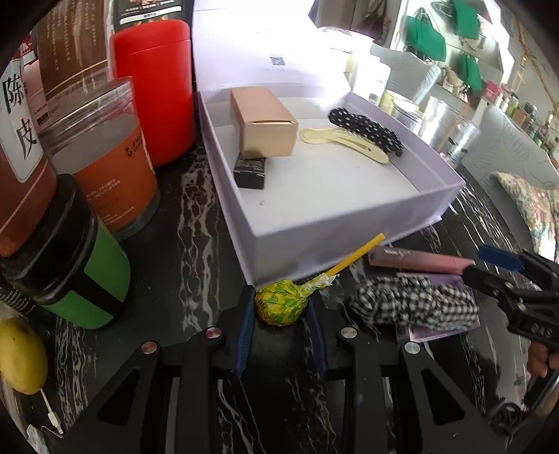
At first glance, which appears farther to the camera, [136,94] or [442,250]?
[442,250]

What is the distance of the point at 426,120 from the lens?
0.670ft

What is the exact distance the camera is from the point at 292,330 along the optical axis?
120mm

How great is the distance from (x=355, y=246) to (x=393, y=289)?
4.2cm

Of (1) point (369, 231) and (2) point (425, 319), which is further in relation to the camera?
(1) point (369, 231)

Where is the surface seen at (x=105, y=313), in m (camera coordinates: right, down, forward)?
(-0.106, 0.047, 0.093)

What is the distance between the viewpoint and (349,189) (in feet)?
0.647

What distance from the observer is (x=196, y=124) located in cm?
24.1

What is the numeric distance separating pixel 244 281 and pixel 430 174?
22.6 centimetres

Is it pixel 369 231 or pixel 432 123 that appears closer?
pixel 369 231

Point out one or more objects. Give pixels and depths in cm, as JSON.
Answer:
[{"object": "lollipop", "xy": [281, 306], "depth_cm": 10.5}, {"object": "white box", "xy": [314, 251], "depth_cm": 12.0}]

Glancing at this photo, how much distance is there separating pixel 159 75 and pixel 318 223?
0.177 meters

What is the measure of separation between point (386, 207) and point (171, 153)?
0.201 m

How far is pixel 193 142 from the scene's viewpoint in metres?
0.211

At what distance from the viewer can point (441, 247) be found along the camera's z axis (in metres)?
0.173

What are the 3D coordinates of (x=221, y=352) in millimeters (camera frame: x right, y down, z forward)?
(-22, 44, 71)

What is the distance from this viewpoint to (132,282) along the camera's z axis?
0.123m

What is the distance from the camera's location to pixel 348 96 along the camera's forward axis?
267 millimetres
